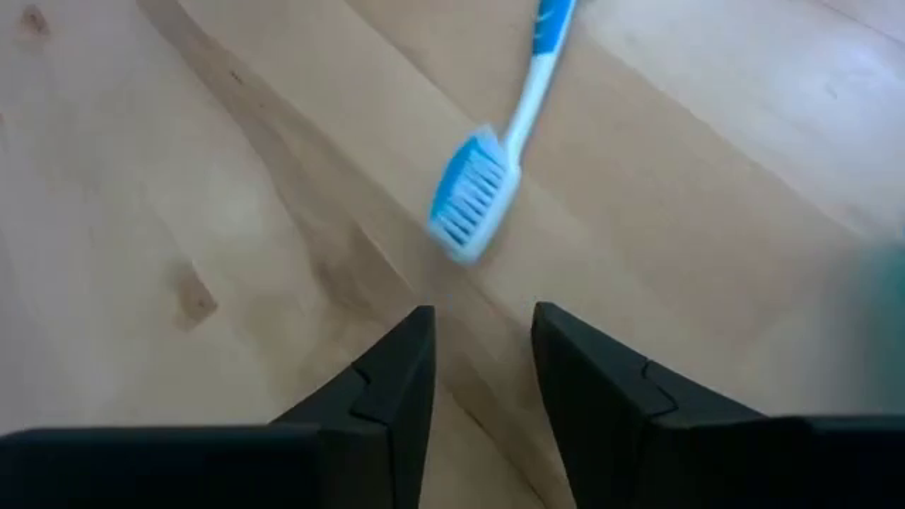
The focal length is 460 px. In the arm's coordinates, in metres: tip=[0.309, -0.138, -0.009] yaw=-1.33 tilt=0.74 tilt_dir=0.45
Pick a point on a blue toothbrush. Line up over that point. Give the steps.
Blue toothbrush: at (487, 149)
Where the gripper would land: (496, 333)
Error right in the image: about 0.000 m
Error up in the image: about 0.045 m
Image right, in the arm's axes = (cos(yaw), sin(yaw)) = (cos(-1.33), sin(-1.33)) = (0.238, -0.971)
Image up, in the arm's axes = (-sin(yaw), cos(yaw)) = (0.971, 0.238)
Move = error right * image right + error up * image up = 0.000 * (0.238, -0.971) + 0.045 * (0.971, 0.238) = (0.044, 0.011) m
Goal = tip + move = (0.309, -0.138) + (0.044, 0.011) = (0.353, -0.127) m
Distance to move = sqrt(0.044^2 + 0.011^2) = 0.045 m
Already lined up (within 0.02 m)? 0.045 >= 0.02, so no
